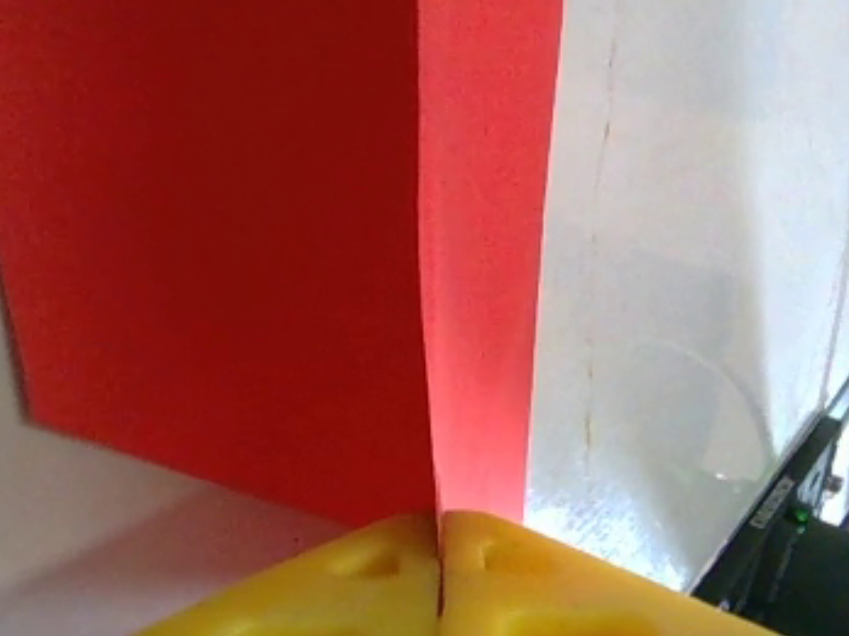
### lateral offset of the red sheet at (206, 59) from the gripper fingers? Answer in m. Round it.
0.02 m left.

### how far up or down should you move the gripper, in its own frame, to line up on the red sheet at (206, 59)? Answer in m. Round it.
0.05 m up.

### Depth to the red sheet at (206, 59), please. Answer in m. Round it.
About 0.08 m.

